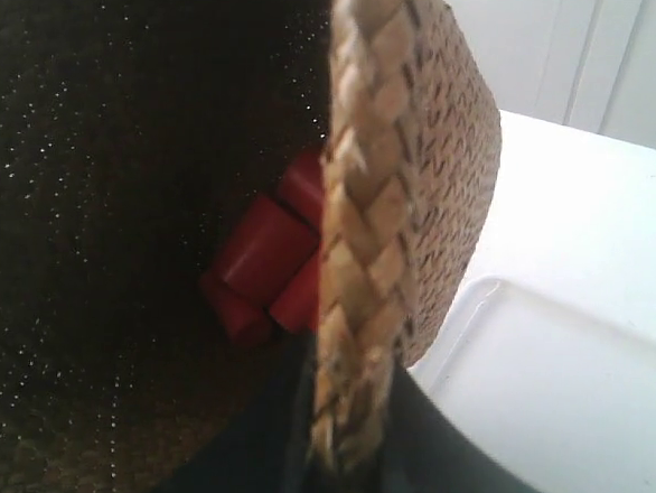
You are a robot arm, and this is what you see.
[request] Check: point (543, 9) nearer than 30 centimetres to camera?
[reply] No
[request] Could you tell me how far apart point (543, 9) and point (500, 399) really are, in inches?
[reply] 16.7 inches
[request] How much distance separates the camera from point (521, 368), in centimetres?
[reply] 39.6 centimetres
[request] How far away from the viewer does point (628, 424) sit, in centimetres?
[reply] 36.2 centimetres
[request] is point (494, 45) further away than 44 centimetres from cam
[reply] Yes
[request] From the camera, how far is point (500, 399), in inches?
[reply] 14.9 inches
